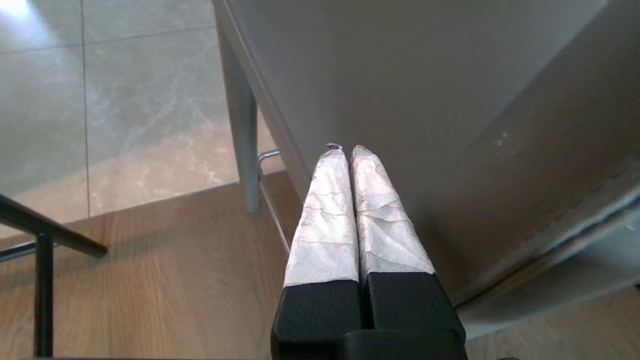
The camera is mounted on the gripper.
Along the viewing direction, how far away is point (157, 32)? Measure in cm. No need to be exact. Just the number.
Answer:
113
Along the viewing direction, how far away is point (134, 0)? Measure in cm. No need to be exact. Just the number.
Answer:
119
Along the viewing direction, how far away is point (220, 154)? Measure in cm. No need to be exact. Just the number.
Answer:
91
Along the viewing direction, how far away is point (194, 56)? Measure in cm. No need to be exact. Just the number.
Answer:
109
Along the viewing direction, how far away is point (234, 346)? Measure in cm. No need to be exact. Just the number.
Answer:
69
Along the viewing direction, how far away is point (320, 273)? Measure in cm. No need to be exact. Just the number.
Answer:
9
